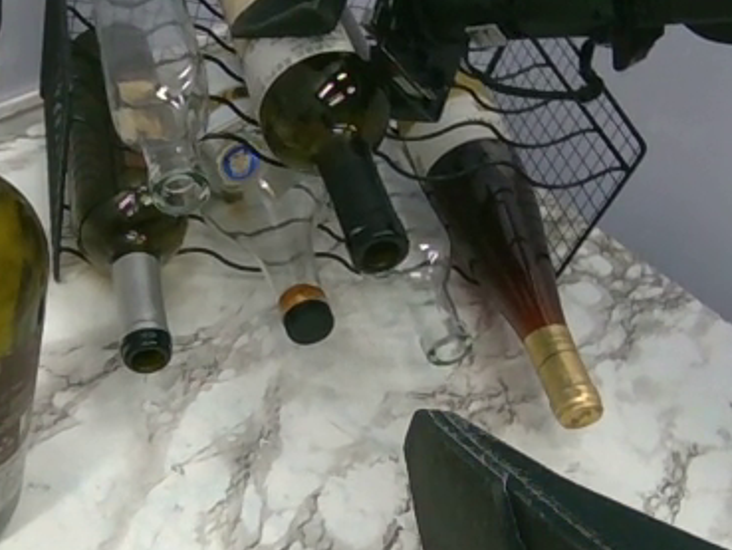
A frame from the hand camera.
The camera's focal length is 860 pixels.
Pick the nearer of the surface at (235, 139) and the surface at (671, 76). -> The surface at (235, 139)
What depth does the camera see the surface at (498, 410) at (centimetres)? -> 59.5 cm
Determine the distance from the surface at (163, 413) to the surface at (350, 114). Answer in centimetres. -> 20.1 cm
